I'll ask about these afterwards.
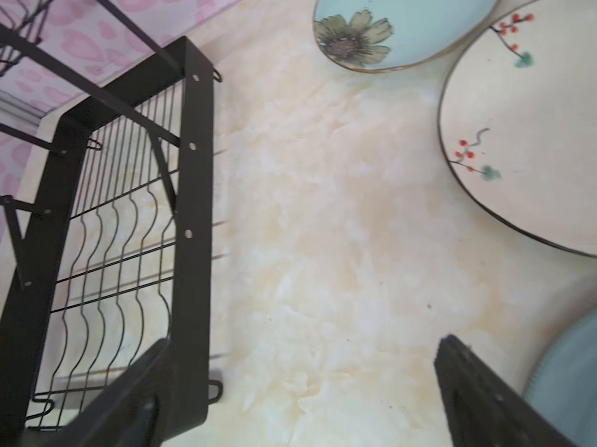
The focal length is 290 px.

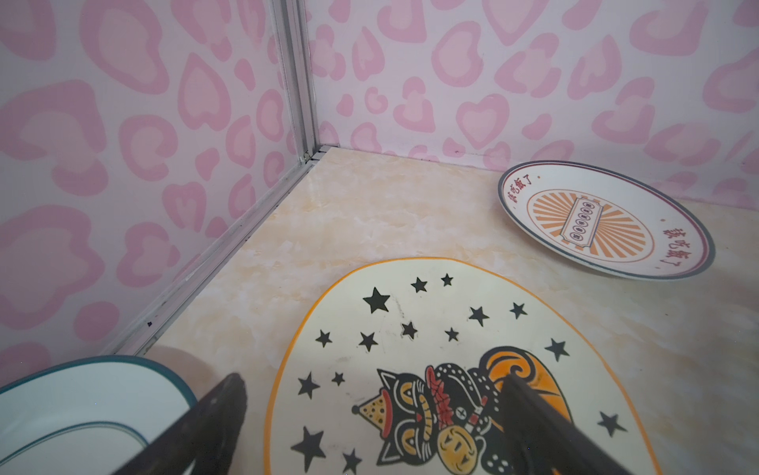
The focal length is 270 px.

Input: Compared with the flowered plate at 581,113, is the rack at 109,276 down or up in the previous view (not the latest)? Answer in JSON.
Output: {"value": "down"}
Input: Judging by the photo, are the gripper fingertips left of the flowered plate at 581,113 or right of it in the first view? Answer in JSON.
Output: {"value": "left"}
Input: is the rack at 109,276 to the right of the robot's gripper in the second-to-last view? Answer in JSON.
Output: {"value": false}
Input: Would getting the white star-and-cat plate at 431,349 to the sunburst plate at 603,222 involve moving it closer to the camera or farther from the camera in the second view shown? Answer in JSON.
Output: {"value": "farther"}
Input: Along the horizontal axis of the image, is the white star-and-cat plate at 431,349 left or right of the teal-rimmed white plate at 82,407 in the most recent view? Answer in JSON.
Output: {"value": "right"}
